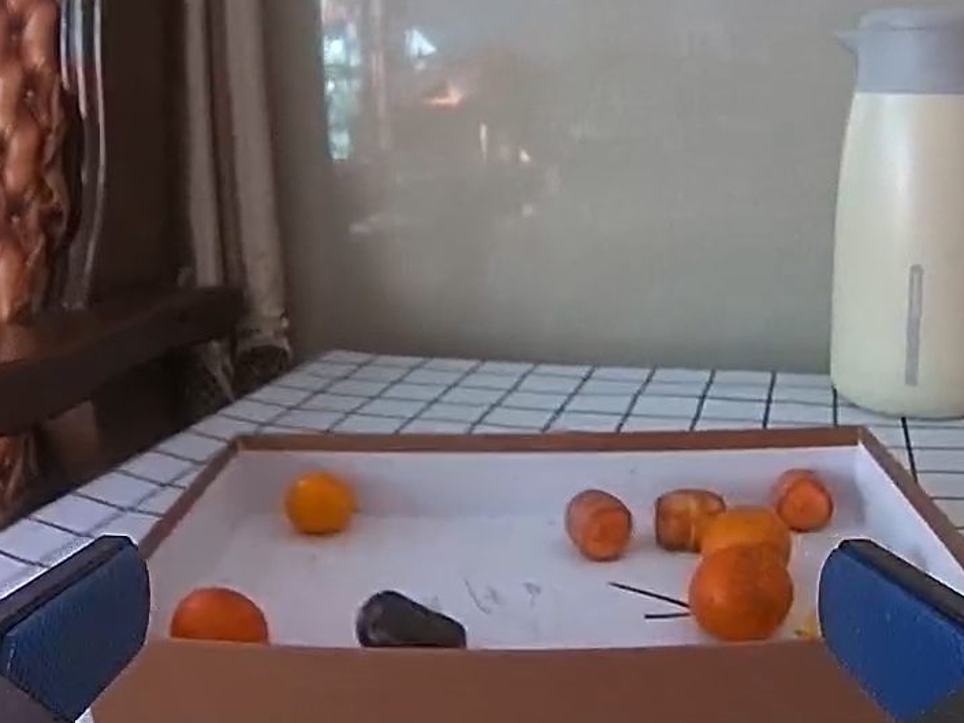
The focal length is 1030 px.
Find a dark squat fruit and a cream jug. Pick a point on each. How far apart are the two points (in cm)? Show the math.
Dark squat fruit: pixel (393, 618), depth ≈ 37.2 cm
Cream jug: pixel (925, 290), depth ≈ 62.3 cm
Offset across the image ≈ 34.3 cm
Depth offset = 62.3 - 37.2 = 25.1 cm
Straight-line distance = √(offset across the image² + depth offset²) = √(34.3² + 25.1²) = 42.5 cm
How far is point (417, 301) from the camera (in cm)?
90.7
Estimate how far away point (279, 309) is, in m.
0.91
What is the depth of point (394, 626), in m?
0.37
